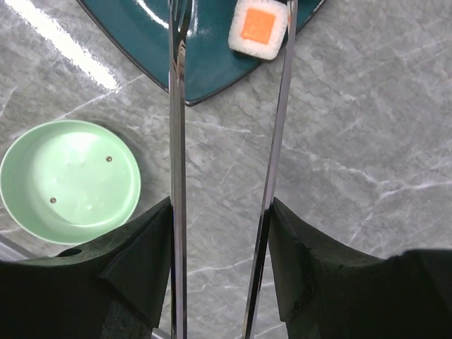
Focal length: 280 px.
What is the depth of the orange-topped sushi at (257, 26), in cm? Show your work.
Actual size ~ 4.0 cm
Opposite edges: (232, 20), (285, 33)
Size in the image = sqrt((285 - 232)**2 + (33 - 20)**2) = 55 px
Distance = focal length * actual size / size in the image = 280 * 4.0 / 55 = 20.4 cm
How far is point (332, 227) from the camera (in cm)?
32.0
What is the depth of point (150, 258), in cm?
9.9
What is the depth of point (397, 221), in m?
0.323
